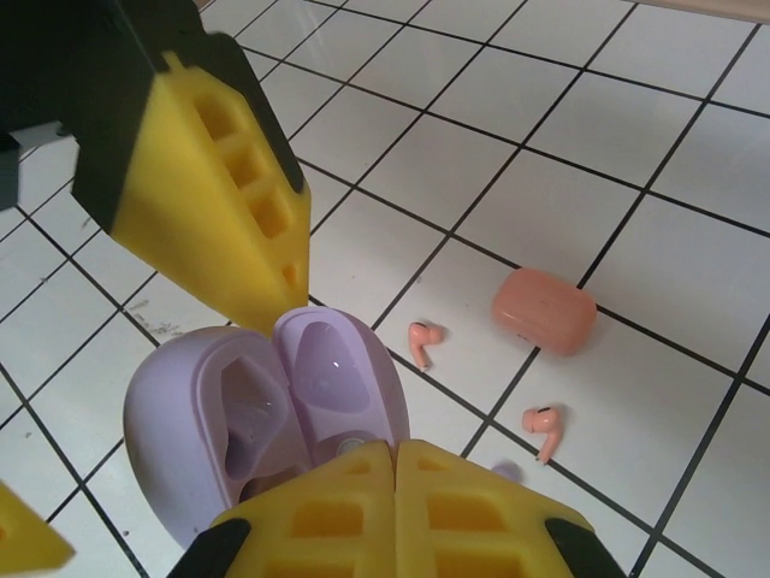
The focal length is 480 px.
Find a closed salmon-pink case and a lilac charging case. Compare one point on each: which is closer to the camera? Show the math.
Closed salmon-pink case: at (544, 311), depth ≈ 28.8 cm
Lilac charging case: at (229, 422), depth ≈ 8.1 cm
Depths: 8.1 < 28.8
Answer: lilac charging case
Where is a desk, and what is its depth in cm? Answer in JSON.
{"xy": [674, 157], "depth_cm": 34.4}
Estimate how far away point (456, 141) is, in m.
0.40
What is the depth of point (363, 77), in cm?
47.5
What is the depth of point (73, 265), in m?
0.44
